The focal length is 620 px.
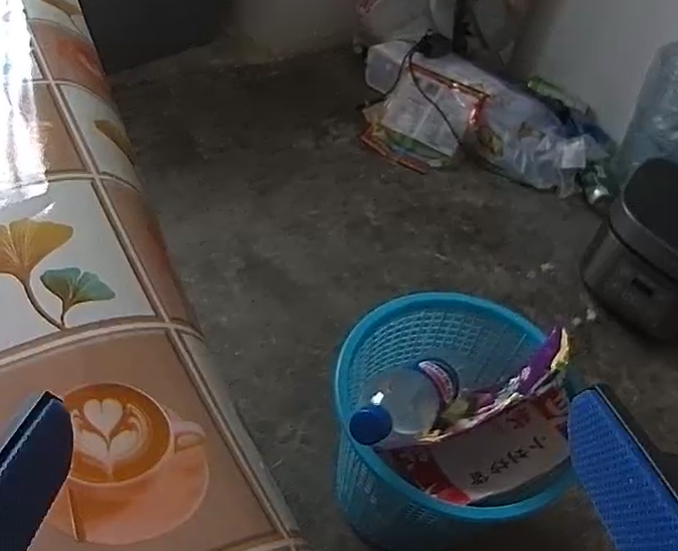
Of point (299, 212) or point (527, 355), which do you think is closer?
point (527, 355)

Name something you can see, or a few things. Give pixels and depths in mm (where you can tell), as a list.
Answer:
- purple wrapper (539,367)
- blue plastic basket (388,362)
- black cooker (670,246): 836 mm

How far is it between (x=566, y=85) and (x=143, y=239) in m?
1.431

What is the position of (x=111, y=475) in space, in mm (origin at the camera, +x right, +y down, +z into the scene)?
(-73, 66, 186)

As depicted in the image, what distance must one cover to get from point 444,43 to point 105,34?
0.767 m

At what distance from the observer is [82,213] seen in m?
0.268

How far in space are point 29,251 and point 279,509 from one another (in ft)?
0.487

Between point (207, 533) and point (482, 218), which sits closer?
point (207, 533)

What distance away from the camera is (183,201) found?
99.3 centimetres

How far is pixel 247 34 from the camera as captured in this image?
139.8 centimetres

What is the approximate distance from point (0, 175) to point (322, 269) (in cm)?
69.0

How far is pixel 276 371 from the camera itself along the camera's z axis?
0.803m

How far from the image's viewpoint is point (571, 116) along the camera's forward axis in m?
1.366

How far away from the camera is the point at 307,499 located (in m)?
0.688

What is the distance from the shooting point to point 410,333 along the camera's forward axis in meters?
0.656

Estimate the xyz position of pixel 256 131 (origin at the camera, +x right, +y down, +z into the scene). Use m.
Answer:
(-0.160, -0.278, 1.169)

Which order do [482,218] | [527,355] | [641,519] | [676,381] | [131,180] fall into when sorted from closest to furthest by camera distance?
[641,519], [131,180], [527,355], [676,381], [482,218]

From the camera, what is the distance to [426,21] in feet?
4.491
